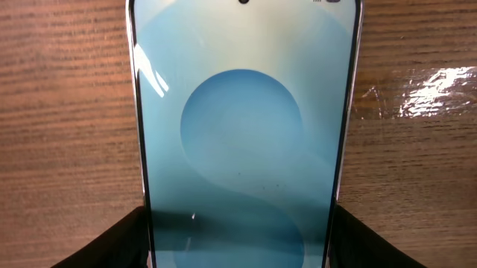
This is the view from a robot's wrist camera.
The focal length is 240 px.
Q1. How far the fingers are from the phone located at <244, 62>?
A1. 60mm.

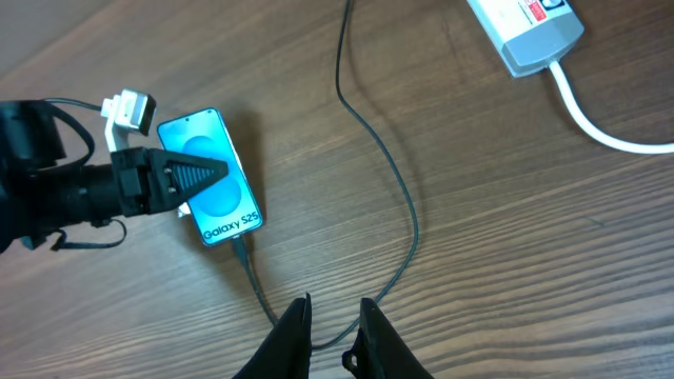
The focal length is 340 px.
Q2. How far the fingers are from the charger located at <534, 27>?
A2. 337mm.

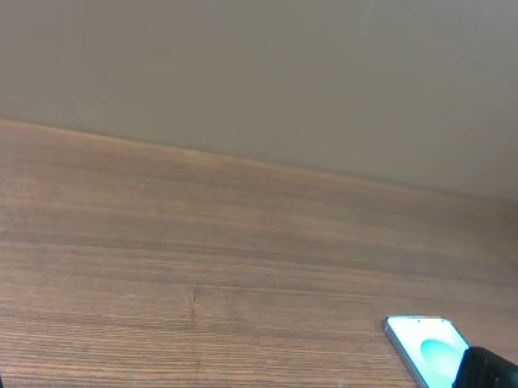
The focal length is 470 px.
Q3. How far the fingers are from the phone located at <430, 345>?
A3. 344mm.

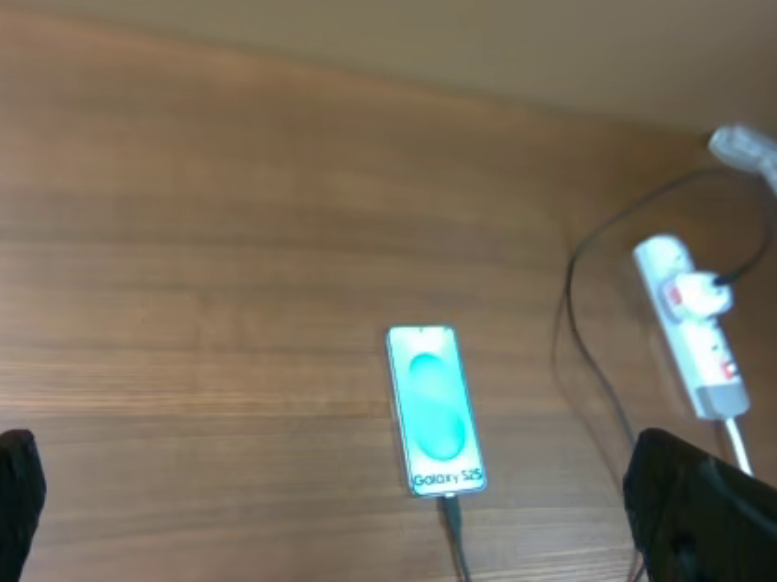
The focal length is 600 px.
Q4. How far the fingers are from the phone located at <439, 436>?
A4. 446mm.

